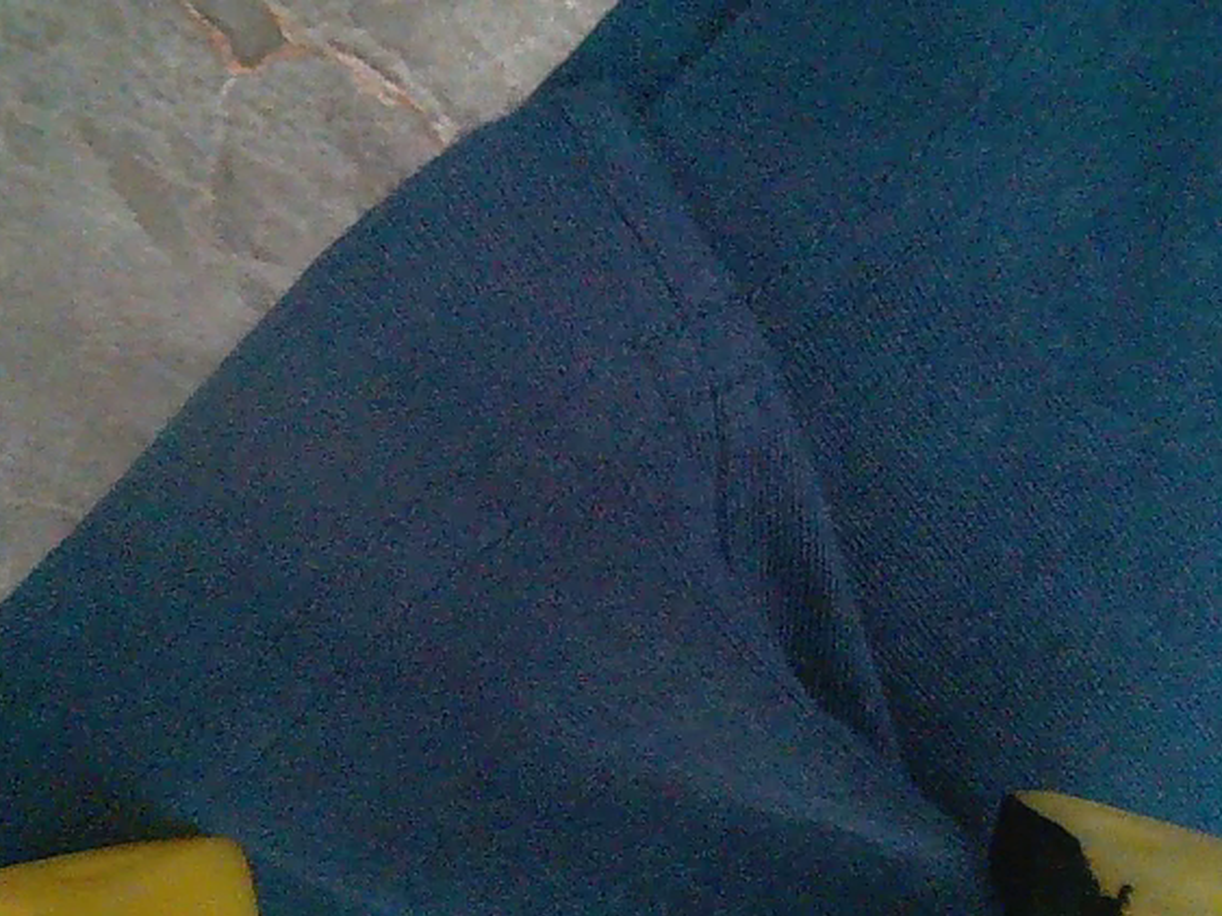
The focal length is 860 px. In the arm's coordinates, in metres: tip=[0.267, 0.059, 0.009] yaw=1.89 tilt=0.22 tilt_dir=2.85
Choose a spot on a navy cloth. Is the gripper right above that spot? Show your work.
Navy cloth: at (767, 467)
Going straight down, the gripper lands at: (605, 839)
Error right in the image ≈ 0.017 m
Error up in the image ≈ 0.041 m
Image right, in the arm's axes = (cos(yaw), sin(yaw)) = (cos(1.89), sin(1.89)) = (-0.314, 0.949)
Image up, in the arm's axes = (-sin(yaw), cos(yaw)) = (-0.949, -0.314)
Move = error right * image right + error up * image up = 0.017 * (-0.314, 0.949) + 0.041 * (-0.949, -0.314) = (-0.044, 0.003) m
Goal = tip + move = (0.267, 0.059) + (-0.044, 0.003) = (0.223, 0.062) m
Distance to move = sqrt((-0.044)^2 + 0.003^2) = 0.044 m
Lined up (within 0.02 m)? 0.044 >= 0.02, so no
